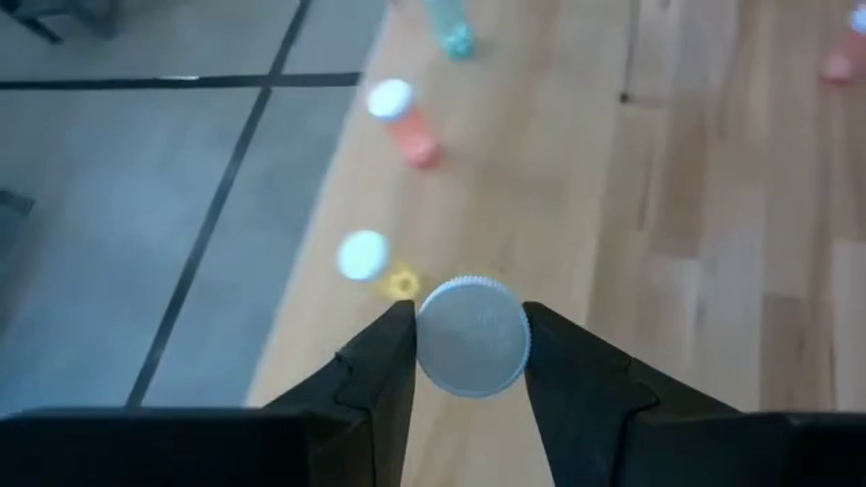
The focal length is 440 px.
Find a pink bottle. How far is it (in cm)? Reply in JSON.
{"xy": [393, 107], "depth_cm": 25.1}
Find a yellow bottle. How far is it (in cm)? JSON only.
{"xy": [368, 264], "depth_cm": 21.4}
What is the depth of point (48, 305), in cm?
191.6
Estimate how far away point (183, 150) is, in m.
2.013
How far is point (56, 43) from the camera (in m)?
2.855
